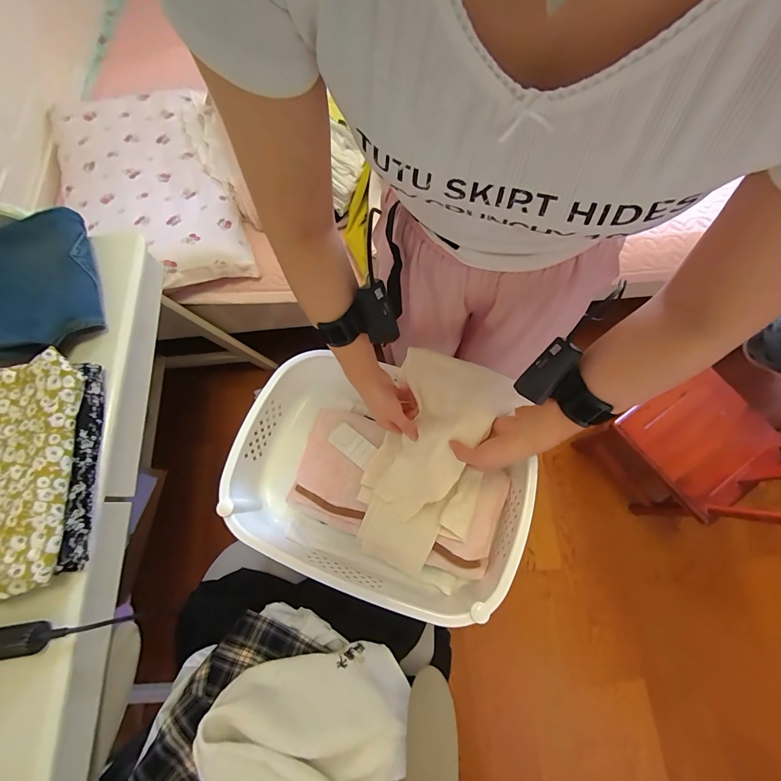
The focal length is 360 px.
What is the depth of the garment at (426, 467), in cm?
52.9
